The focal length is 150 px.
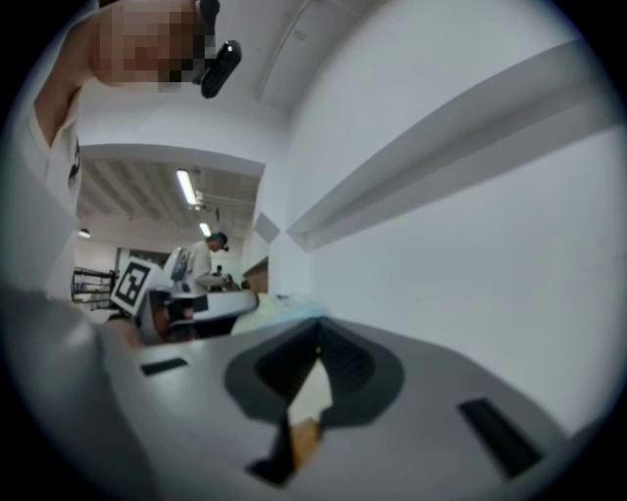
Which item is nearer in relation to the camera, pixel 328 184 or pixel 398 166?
pixel 398 166

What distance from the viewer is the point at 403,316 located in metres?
0.416

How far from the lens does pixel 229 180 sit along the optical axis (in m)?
2.662

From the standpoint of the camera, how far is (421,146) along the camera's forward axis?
1.057 feet

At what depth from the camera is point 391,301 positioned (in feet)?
1.516

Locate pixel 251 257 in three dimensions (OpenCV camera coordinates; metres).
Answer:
(-1.405, 0.235, 3.004)

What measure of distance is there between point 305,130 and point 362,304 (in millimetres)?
1160

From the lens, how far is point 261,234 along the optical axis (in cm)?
125.7

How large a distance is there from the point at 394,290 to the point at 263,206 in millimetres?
915

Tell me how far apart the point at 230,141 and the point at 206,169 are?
6.356 feet

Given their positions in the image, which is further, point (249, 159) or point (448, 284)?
point (249, 159)

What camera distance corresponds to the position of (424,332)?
1.131 feet

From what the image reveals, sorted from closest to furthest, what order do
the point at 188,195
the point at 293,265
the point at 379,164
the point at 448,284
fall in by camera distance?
1. the point at 448,284
2. the point at 379,164
3. the point at 293,265
4. the point at 188,195

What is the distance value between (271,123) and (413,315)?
1.923 m

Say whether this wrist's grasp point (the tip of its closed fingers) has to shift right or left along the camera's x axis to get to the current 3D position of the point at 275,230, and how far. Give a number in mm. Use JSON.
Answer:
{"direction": "left", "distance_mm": 293}

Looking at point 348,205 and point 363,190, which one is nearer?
point 363,190

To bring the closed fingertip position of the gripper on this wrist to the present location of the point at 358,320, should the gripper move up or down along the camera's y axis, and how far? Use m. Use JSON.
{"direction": "down", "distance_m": 0.260}

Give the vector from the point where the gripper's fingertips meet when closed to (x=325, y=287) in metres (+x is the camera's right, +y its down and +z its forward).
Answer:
(0.055, 0.174, 0.709)

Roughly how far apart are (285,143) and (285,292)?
139.6cm

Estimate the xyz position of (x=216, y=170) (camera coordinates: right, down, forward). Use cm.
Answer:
(-192.3, -145.2, 231.8)

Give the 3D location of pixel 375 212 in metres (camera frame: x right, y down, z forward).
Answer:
(0.229, -0.134, 0.551)

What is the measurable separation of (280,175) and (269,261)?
71.6 cm

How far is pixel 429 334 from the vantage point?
0.331 metres

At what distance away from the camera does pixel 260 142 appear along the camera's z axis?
1149 mm

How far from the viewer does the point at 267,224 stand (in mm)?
1043

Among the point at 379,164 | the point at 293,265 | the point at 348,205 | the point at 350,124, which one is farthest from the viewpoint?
the point at 293,265

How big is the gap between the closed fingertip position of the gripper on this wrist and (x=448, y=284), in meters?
0.414
